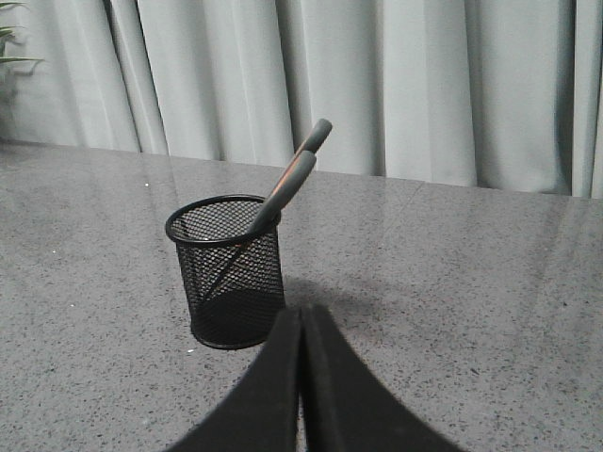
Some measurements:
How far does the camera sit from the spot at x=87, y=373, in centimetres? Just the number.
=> 34.9
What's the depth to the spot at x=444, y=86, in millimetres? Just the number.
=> 595
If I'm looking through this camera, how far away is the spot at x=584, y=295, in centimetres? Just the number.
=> 39.5
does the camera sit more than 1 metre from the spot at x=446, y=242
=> no
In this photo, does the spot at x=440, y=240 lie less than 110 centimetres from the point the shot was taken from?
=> yes
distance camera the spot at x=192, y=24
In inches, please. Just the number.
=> 30.0
